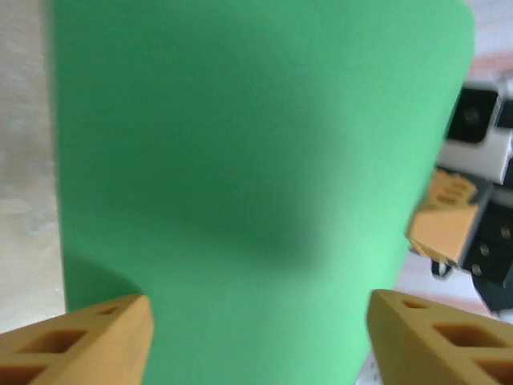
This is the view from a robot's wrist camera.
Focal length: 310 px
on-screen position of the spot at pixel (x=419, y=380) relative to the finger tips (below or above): below
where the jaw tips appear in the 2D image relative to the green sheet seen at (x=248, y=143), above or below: below
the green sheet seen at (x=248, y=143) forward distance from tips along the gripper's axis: 2.6 cm
